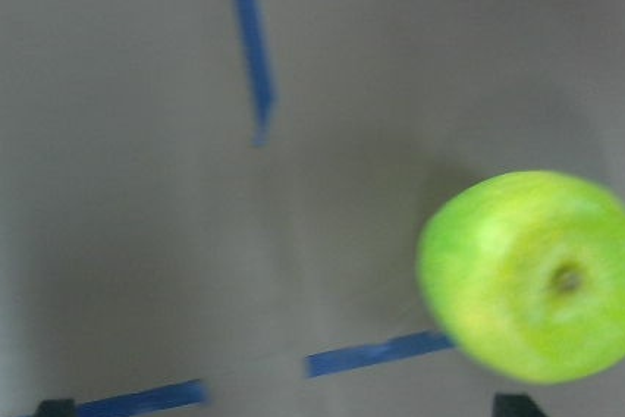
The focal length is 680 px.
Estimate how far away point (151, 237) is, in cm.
29.1
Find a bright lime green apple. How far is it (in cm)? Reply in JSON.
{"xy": [540, 278], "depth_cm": 24.4}
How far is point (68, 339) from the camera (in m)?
0.29
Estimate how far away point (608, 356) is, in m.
0.25
